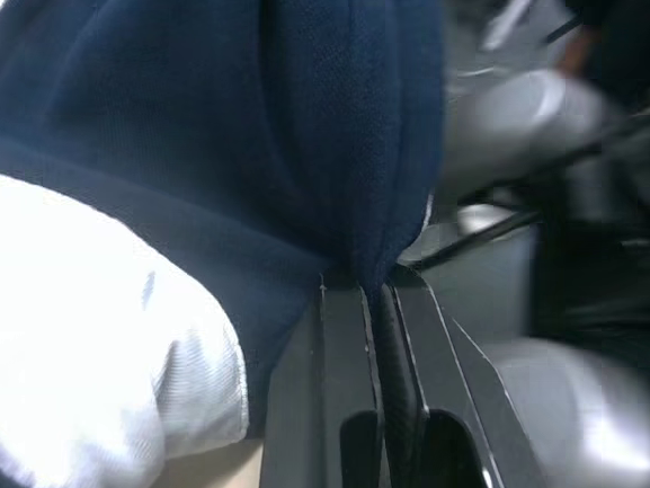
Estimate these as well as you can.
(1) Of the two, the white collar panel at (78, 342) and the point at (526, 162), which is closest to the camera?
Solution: That's the white collar panel at (78, 342).
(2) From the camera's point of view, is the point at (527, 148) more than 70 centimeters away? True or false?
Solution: False
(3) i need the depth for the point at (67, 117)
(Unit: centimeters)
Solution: It's 9.9 centimeters away.
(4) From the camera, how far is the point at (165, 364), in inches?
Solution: The camera is 3.1 inches from the point at (165, 364).
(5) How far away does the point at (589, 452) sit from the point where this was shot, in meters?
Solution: 0.235 meters or so.
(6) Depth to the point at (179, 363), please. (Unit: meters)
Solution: I'd say 0.081 meters.
